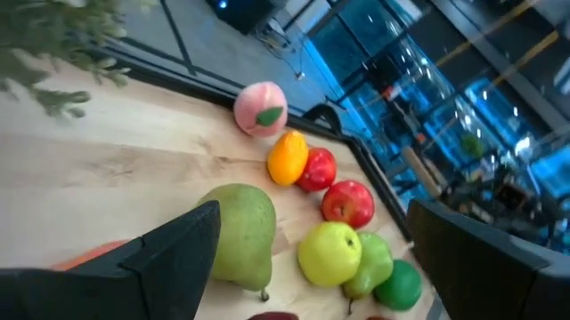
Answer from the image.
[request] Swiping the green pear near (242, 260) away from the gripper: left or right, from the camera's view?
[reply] Left.
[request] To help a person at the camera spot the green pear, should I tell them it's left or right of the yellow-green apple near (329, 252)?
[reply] Left.
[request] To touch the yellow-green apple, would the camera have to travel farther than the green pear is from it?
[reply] Yes.
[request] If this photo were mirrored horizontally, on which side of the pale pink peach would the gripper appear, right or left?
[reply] Left.
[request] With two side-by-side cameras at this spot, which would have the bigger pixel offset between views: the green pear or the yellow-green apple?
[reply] The green pear.
